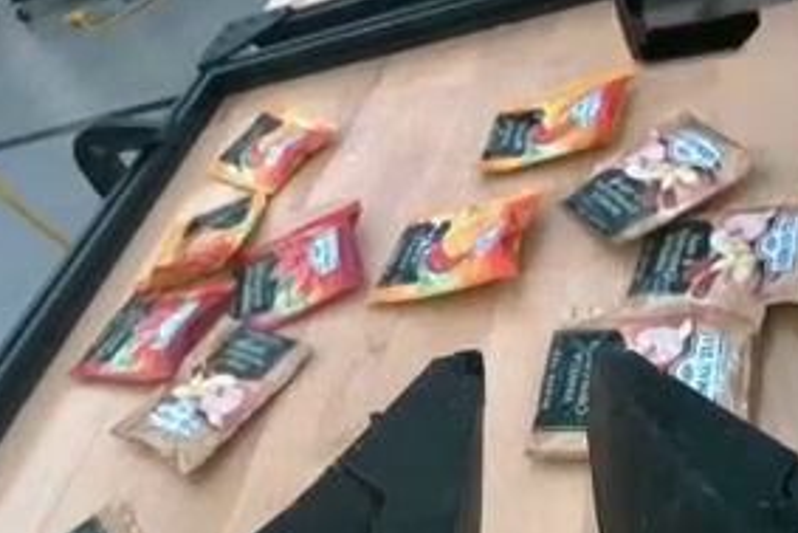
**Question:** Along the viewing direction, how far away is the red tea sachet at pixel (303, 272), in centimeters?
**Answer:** 44.4

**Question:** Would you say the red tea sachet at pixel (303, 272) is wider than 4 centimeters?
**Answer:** yes

